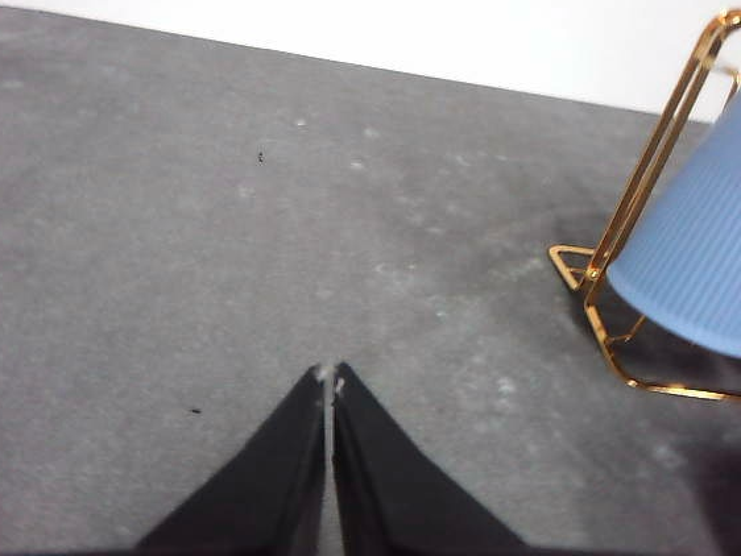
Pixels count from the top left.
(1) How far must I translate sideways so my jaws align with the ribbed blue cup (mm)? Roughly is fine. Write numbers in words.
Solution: Right one hundred sixty-three millimetres
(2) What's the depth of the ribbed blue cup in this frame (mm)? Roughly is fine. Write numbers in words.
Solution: Two hundred eighty-five millimetres
